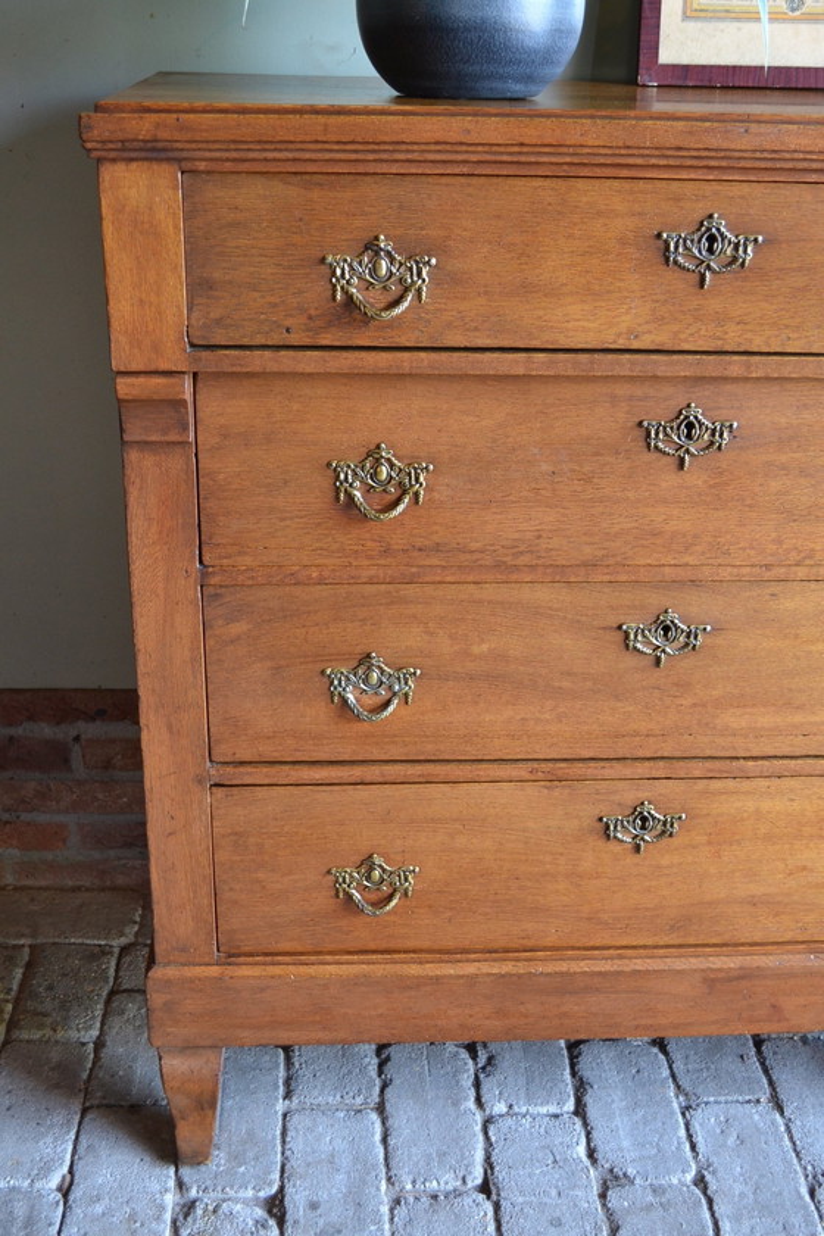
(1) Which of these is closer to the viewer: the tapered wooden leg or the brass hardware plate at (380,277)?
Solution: The brass hardware plate
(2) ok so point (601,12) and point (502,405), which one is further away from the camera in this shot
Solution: Point (601,12)
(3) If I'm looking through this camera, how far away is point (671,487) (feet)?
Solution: 6.8 feet
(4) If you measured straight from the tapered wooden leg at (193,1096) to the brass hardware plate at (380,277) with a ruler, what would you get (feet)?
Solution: 3.2 feet
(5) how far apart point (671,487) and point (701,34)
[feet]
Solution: 2.0 feet
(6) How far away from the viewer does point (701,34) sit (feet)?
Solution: 7.7 feet
